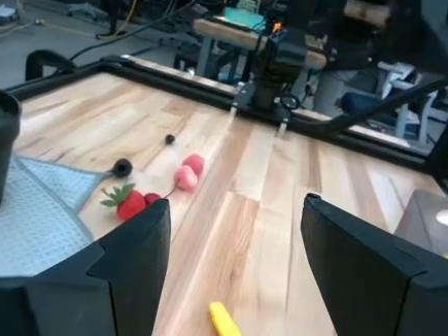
1. Is the strawberry at (x=125, y=198)'s pixel x-coordinate less than half the image width?
yes
2. A hand reaching in from which edge of the photo is less likely to knock the strawberry at (x=125, y=198), right or left?
right
